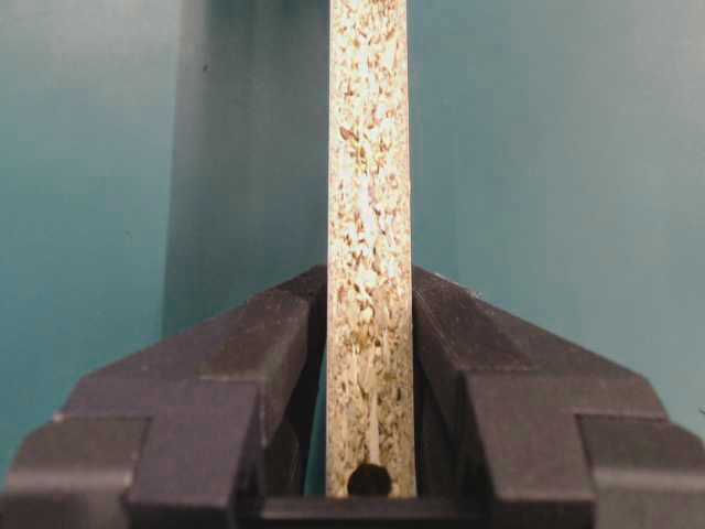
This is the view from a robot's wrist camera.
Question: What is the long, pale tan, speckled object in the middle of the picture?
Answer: It looks like the edge of a piece of particle board.

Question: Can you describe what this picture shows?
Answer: A long, speckled strip of what looks like particle board stands between two dark gripper fingers, over a teal surface.

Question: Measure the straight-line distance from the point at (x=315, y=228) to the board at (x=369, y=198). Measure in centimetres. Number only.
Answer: 3.2

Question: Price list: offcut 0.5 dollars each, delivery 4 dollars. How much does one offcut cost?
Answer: 0.5 dollars

